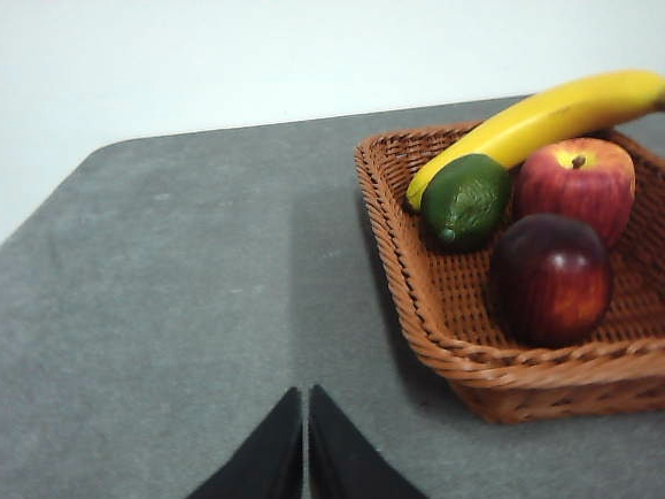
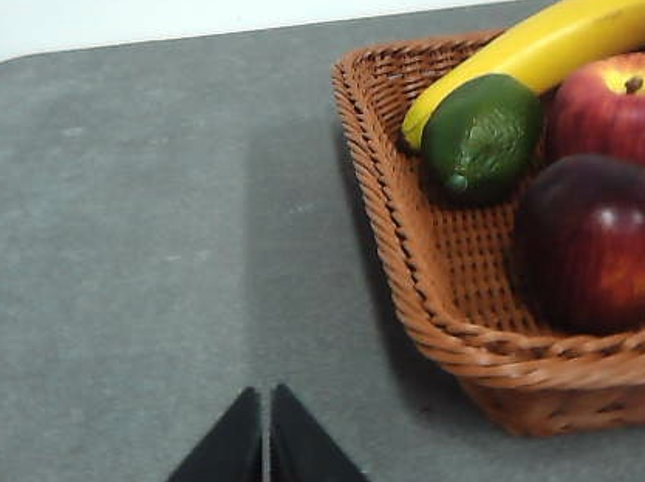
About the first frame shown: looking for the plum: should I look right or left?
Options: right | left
right
